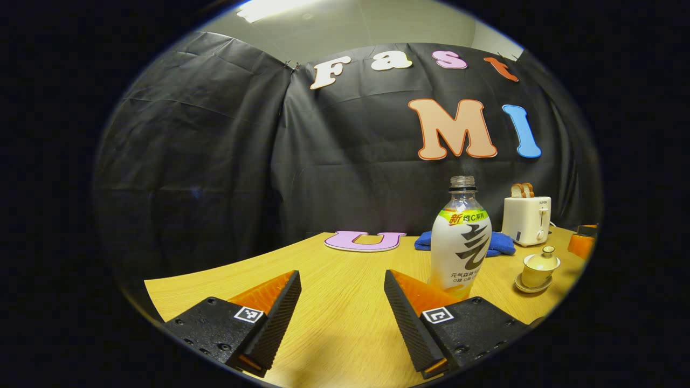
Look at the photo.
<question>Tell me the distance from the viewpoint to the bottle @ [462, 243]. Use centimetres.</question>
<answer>Around 14.7 cm</answer>
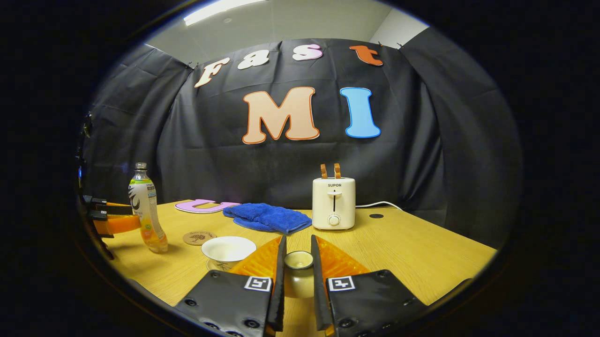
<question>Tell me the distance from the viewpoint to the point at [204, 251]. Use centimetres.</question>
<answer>Around 16.9 cm</answer>
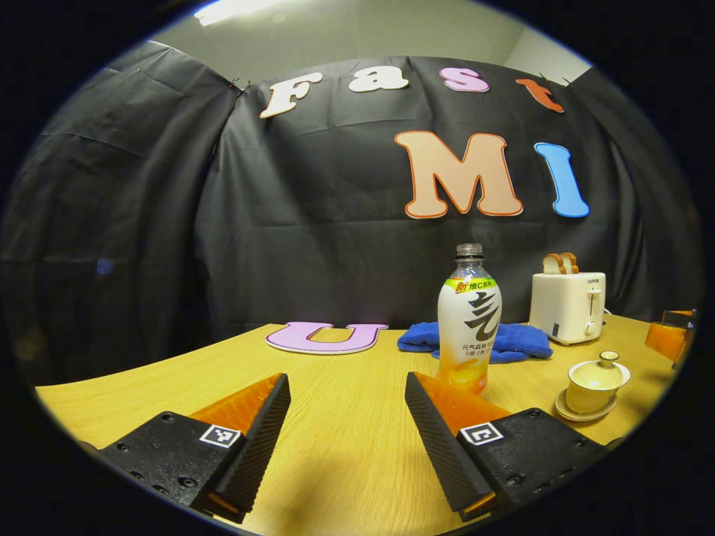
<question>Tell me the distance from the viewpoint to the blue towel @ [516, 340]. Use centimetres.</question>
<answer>Around 38.4 cm</answer>
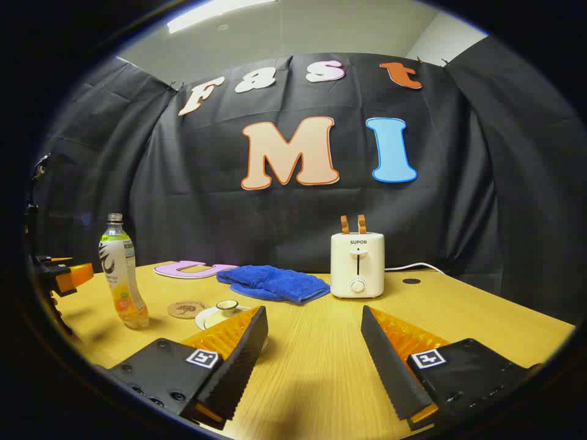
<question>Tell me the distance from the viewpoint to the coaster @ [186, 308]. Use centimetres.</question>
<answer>Around 34.4 cm</answer>
